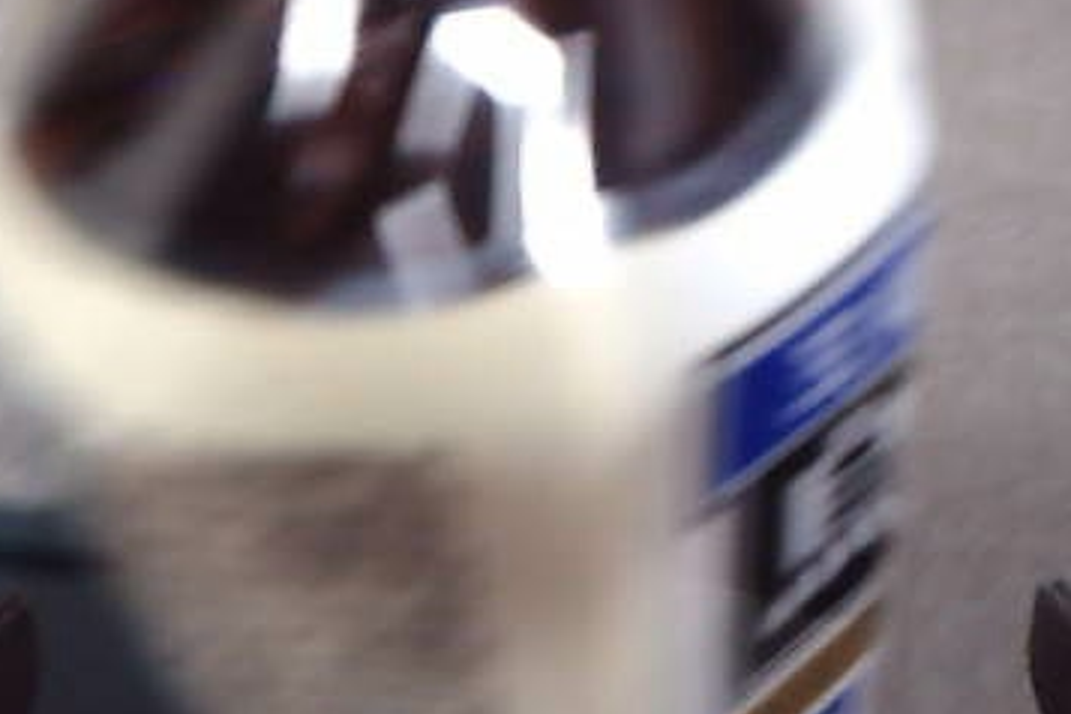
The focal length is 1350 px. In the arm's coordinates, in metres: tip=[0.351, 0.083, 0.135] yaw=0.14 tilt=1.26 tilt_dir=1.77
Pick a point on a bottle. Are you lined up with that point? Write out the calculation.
Bottle: pixel (481, 400)
Going straight down, the gripper lands at: (542, 632)
Gap right in the image ~ 0.006 m (measured parallel to the ground, though from here the point appears left of the landing spot)
Gap up in the image ~ -0.029 m (measured parallel to the ground, though from here the point appears above the landing spot)
Image right, in the arm's axes = (cos(yaw), sin(yaw)) = (cos(0.14), sin(0.14)) = (0.990, 0.140)
Image up, in the arm's axes = (-sin(yaw), cos(yaw)) = (-0.140, 0.990)
Move = gap right * image right + gap up * image up = 0.006 * (0.990, 0.140) + (-0.029) * (-0.140, 0.990) = (0.010, -0.028) m
Goal = tip + move = (0.351, 0.083) + (0.010, -0.028) = (0.361, 0.055) m
Length of the move = sqrt(0.010**2 + (-0.028)**2) = 0.030 m
Lined up (within 0.02 m)? 0.030 >= 0.02, so no
